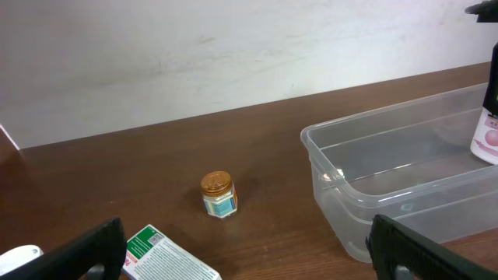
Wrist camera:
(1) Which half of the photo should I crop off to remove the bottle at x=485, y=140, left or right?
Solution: Right
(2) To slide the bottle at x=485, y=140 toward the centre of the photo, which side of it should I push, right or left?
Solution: Right
